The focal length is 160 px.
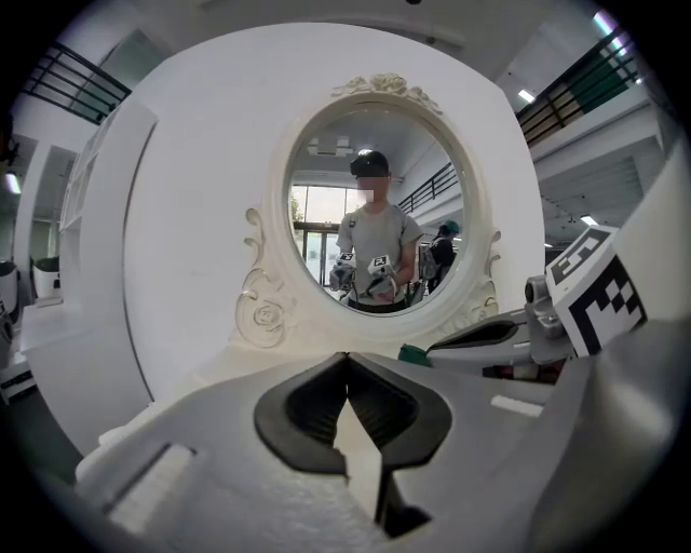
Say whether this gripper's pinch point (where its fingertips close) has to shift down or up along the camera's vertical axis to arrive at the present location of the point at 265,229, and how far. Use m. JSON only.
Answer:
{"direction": "up", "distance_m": 0.145}

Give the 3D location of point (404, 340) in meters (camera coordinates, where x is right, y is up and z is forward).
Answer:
(0.133, -0.147, 0.337)

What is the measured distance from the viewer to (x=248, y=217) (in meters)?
0.30

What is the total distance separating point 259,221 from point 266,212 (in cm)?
2.4

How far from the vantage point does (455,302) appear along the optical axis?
32.2 centimetres

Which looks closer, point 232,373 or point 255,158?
point 232,373

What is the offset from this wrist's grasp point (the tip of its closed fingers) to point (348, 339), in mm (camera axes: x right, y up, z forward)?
(0, -87, 228)

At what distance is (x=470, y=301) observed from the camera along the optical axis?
0.33 meters

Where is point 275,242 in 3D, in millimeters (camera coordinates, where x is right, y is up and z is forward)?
(-135, 64, 305)

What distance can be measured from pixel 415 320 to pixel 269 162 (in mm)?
467

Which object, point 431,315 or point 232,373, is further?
point 431,315

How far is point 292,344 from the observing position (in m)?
0.33

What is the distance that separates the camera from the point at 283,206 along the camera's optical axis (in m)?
0.30

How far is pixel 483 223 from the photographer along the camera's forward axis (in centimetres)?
31.5

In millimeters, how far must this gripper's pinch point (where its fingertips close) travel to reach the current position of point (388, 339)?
249

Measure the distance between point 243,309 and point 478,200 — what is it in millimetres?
606

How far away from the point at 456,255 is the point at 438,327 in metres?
0.18

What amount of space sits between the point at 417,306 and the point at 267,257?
34.4 cm

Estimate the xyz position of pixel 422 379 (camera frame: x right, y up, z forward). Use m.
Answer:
(0.035, -0.047, 0.062)

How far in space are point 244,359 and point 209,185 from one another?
1.397 ft

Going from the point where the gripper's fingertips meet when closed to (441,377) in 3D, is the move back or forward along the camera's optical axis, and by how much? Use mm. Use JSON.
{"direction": "back", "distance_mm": 49}

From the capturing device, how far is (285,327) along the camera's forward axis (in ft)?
1.07

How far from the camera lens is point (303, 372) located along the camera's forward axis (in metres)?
0.07

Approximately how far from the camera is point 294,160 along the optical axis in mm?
313
